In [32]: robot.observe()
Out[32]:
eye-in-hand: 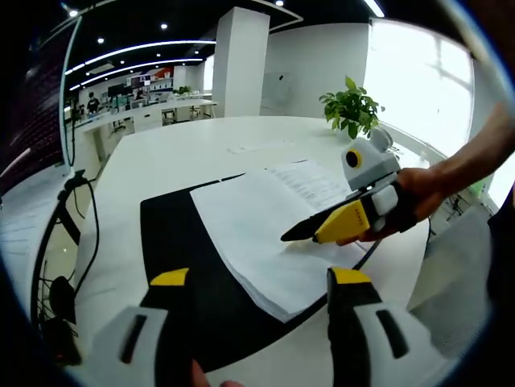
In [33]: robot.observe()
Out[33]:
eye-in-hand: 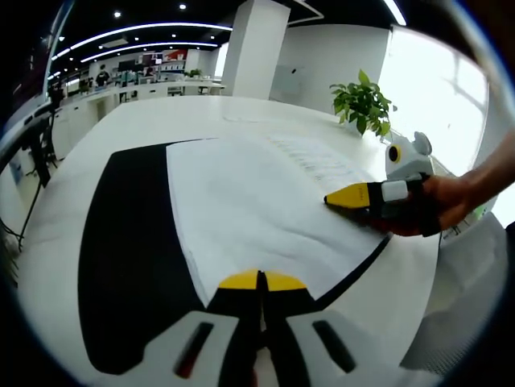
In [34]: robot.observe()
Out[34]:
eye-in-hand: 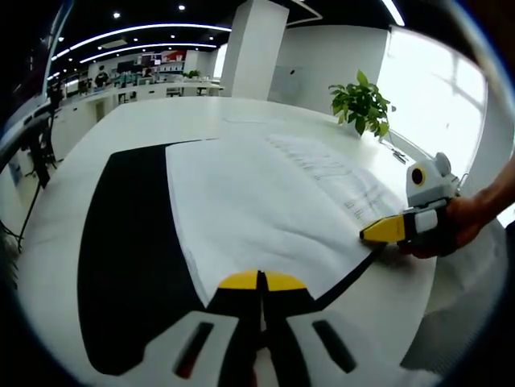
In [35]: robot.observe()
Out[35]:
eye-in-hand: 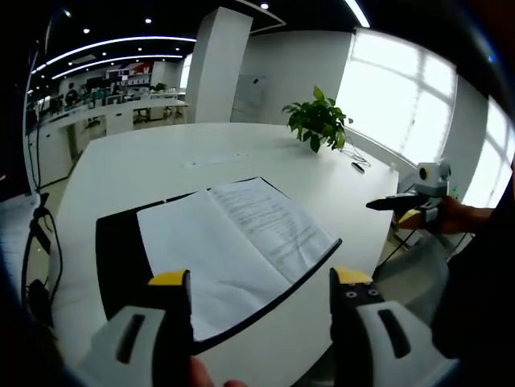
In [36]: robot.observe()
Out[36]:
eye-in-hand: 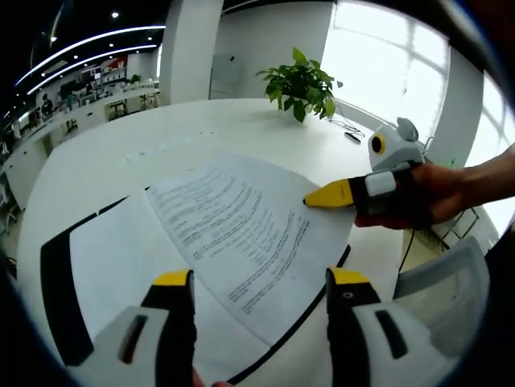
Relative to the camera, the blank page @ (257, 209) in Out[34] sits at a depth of 17.7 cm.
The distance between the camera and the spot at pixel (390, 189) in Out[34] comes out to 32.4 cm.
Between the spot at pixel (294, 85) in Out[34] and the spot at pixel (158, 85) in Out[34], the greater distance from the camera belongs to the spot at pixel (294, 85) in Out[34].
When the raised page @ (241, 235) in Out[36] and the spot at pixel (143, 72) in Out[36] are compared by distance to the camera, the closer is the raised page @ (241, 235) in Out[36].
